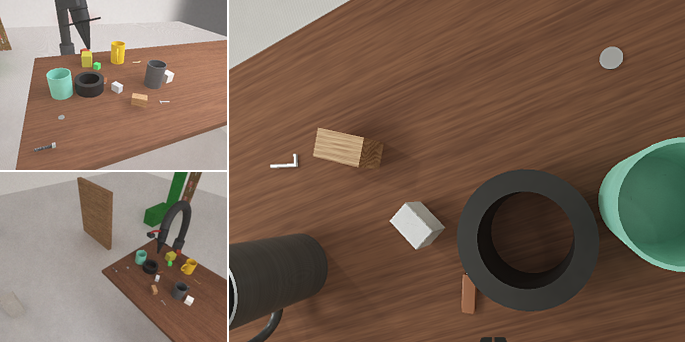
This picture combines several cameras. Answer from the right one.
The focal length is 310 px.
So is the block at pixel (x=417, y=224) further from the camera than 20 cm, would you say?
Yes.
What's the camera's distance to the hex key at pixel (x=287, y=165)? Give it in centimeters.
About 37.1 cm.
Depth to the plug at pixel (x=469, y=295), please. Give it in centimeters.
About 28.6 cm.
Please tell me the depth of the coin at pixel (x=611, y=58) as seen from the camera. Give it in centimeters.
About 26.0 cm.
